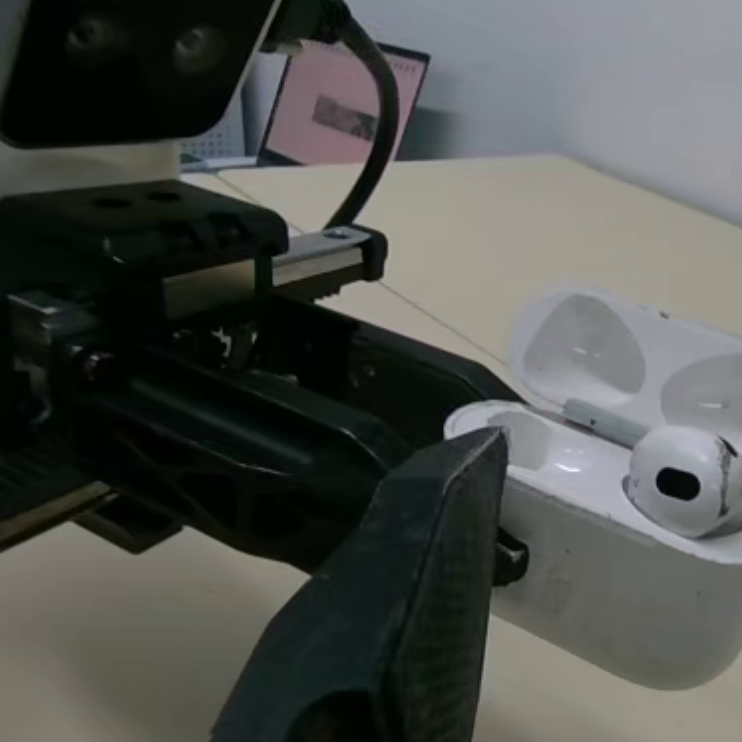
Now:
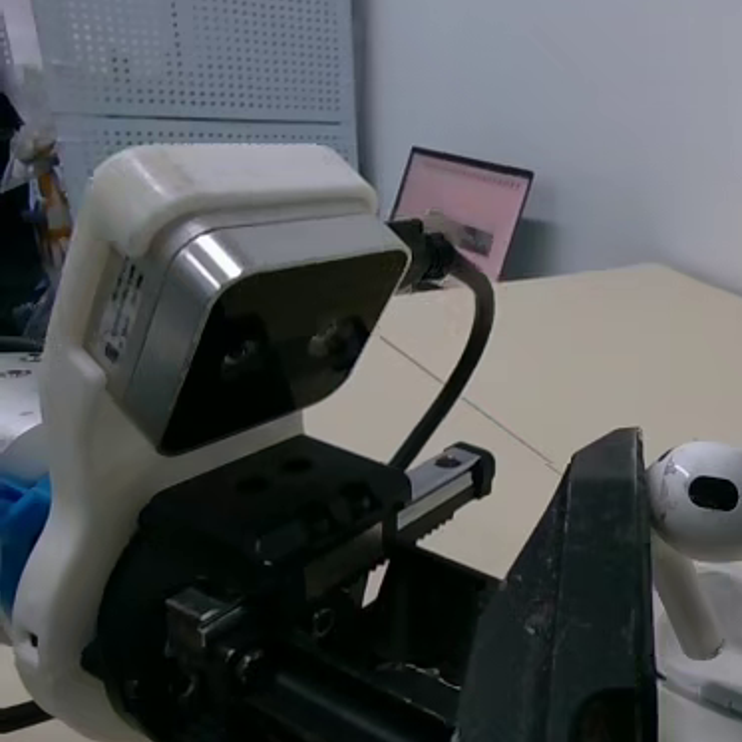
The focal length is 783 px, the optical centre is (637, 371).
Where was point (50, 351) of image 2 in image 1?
out of view
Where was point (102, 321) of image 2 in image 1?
out of view
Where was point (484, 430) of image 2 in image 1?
[375, 293]
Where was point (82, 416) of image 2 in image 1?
out of view
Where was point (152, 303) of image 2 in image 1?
moved
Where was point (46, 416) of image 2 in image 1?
out of view
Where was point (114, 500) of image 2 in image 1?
out of view
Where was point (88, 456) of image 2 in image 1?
out of view
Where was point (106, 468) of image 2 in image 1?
out of view
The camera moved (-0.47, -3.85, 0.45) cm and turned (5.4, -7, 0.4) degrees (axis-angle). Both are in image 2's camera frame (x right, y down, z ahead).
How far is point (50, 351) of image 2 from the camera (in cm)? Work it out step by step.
Same point in image 1: out of view, so can't triangulate
Depth ≈ 12.7 cm
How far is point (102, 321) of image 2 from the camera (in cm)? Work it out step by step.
Same point in image 1: out of view, so can't triangulate
Depth ≈ 12.1 cm
